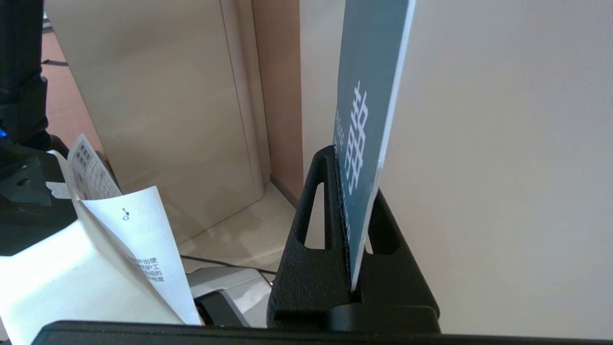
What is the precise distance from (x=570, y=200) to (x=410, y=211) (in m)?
0.258

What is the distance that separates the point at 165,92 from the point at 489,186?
0.737m

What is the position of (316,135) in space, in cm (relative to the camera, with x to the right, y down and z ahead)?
(1.9, -8.7, 70.4)

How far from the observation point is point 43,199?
0.203m

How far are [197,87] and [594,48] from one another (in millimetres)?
787

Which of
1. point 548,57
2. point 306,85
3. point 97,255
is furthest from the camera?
point 306,85

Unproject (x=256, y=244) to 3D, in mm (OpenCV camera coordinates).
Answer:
(-179, 245, 1078)

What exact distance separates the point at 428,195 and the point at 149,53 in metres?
0.676

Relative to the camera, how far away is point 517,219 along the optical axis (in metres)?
0.414

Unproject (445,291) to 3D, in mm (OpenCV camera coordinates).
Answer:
(279, 238, 622)

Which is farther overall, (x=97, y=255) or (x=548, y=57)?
(x=548, y=57)

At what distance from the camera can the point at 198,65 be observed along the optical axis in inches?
31.19

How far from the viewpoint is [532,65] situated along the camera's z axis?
1.036 ft

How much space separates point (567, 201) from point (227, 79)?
0.795 metres

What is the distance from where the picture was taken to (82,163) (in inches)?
12.02

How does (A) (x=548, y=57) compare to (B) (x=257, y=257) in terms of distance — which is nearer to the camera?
(A) (x=548, y=57)

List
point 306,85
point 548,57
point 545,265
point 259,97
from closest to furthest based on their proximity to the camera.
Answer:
point 548,57
point 545,265
point 306,85
point 259,97

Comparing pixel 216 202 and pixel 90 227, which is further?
pixel 216 202

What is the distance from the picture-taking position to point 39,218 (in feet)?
0.651

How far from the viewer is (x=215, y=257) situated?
1.079 meters

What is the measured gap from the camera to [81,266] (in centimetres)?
20.3

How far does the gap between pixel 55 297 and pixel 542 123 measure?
0.465m

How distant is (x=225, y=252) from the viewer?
1.082m
